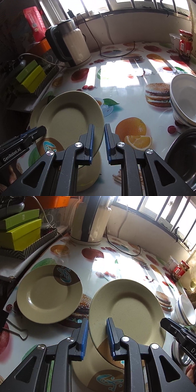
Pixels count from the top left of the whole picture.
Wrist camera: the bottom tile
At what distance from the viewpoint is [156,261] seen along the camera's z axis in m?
0.502

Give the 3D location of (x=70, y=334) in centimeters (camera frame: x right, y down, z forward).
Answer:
(-5.0, 7.3, 16.1)

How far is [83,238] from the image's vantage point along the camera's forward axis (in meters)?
0.327

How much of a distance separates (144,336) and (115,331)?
7.9cm

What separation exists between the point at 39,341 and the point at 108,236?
58.3cm

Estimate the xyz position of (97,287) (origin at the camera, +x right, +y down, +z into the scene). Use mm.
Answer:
(-1, -16, 241)

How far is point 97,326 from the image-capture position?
0.377 ft

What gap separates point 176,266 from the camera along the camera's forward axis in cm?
41.3

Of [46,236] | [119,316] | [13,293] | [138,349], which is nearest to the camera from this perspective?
[138,349]

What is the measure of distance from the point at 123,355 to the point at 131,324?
0.082m

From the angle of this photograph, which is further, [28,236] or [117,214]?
[117,214]

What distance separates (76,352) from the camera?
66 millimetres

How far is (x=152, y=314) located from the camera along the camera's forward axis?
156mm

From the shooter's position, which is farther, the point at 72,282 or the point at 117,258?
the point at 117,258

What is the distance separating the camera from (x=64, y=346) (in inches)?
2.63

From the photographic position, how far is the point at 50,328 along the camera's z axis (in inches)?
6.16

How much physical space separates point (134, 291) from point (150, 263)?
15.26 inches
